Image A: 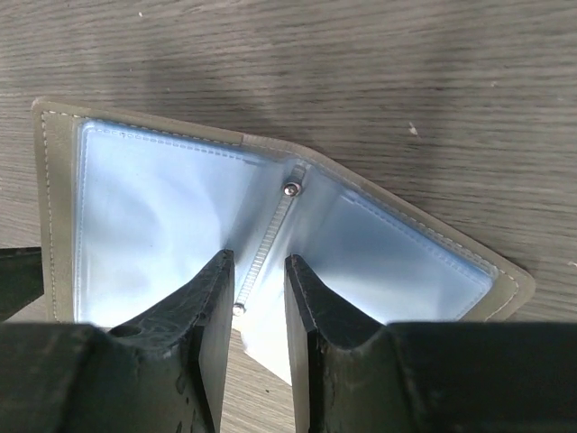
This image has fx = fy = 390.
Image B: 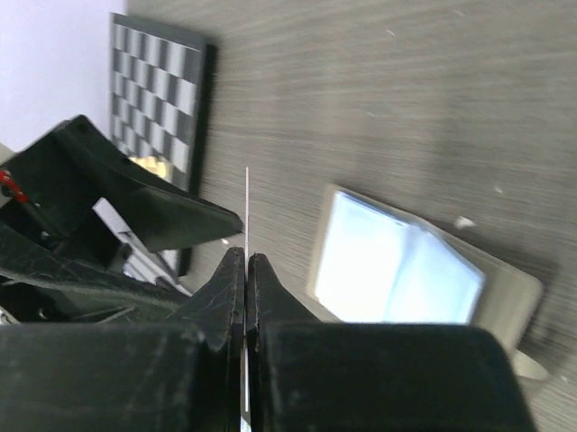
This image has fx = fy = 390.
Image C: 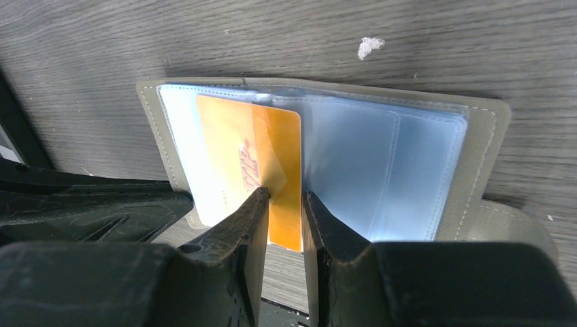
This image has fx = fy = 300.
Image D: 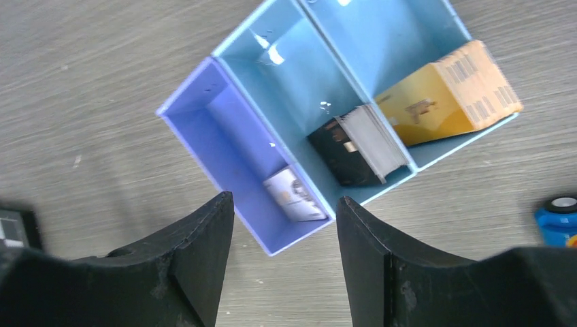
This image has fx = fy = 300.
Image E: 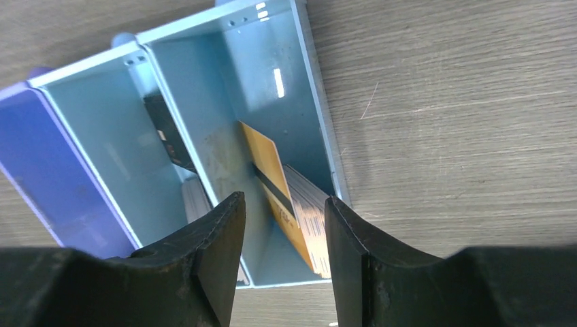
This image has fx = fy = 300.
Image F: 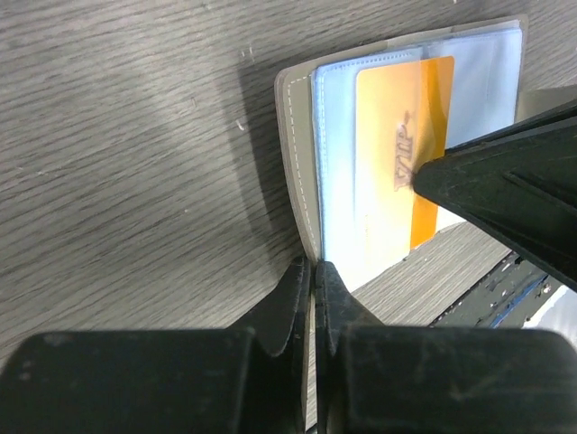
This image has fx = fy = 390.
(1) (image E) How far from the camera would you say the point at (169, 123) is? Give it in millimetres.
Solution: 231
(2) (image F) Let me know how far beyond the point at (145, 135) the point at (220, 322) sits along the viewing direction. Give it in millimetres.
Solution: 40
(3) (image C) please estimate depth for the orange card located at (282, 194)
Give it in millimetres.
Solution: 148
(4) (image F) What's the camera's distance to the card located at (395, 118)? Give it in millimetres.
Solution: 147
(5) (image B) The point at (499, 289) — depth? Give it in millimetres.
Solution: 224
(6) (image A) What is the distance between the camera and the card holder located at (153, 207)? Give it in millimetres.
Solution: 130
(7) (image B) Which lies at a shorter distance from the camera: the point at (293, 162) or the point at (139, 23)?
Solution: point at (293, 162)
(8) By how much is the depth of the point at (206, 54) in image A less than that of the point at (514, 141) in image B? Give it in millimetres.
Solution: 86
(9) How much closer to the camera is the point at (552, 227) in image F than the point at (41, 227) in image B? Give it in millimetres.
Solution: 68
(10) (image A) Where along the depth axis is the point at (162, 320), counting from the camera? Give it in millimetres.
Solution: 80
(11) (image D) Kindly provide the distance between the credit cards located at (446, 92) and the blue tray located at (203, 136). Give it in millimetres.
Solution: 216
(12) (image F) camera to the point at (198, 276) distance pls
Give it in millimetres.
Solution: 143
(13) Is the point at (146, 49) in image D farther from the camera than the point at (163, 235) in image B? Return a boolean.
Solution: true
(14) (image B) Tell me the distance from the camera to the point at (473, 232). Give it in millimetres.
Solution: 236
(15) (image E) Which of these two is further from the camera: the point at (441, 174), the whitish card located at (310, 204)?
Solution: point at (441, 174)
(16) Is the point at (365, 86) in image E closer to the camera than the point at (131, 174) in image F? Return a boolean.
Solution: false
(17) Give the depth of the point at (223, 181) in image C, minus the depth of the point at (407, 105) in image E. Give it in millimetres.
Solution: -40
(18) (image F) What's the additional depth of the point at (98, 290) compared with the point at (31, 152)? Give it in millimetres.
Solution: 22
